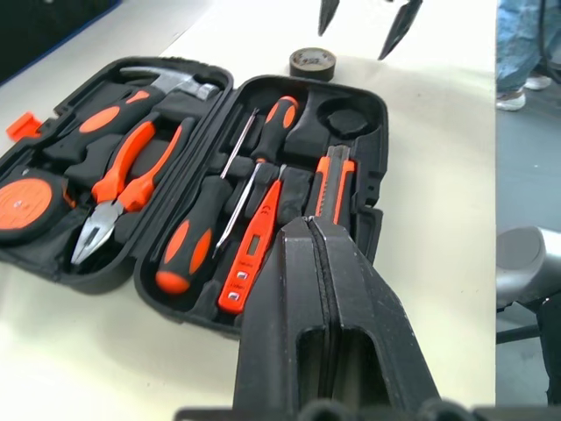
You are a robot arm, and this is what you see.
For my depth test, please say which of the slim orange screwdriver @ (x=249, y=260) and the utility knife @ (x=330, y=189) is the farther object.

The utility knife is the farther one.

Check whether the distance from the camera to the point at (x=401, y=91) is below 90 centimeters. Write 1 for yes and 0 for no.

1

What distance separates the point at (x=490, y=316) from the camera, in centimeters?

23.2 centimeters or so.

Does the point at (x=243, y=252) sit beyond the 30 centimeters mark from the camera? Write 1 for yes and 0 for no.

0

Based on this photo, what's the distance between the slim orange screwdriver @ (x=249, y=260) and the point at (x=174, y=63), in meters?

About 0.249 meters, straight-line.

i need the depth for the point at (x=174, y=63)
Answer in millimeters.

Depth: 364 millimeters.

